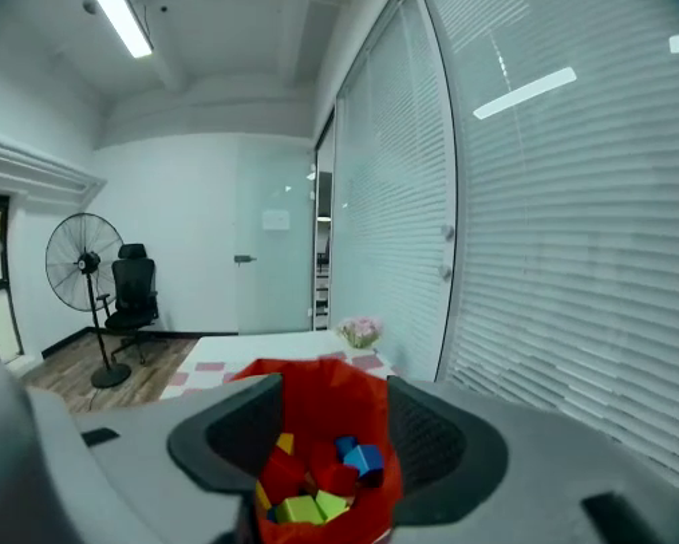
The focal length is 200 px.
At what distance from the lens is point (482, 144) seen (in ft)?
1.209

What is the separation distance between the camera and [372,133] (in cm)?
88.7

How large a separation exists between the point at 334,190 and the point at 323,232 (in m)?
1.062

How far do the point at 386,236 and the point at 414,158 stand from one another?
1.030ft

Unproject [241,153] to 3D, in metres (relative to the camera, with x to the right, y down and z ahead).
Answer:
(-1.101, -1.361, 1.972)

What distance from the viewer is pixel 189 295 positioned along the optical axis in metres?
2.013

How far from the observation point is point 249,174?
202.6cm

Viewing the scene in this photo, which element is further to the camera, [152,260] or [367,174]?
[152,260]

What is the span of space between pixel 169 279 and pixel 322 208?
2030mm

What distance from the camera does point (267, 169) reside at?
2.071 meters

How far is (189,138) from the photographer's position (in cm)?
178.7

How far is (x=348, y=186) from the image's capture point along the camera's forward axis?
1.204 metres

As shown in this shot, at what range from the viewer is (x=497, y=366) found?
0.347m

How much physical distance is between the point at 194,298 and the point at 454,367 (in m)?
2.544

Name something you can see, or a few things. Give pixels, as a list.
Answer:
- standing fan (83, 263)
- black office chair (131, 288)

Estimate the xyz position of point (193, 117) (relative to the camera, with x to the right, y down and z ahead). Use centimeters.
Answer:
(-177.0, -192.7, 178.1)

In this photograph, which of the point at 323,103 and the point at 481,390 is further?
the point at 323,103

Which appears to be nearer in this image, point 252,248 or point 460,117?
point 460,117
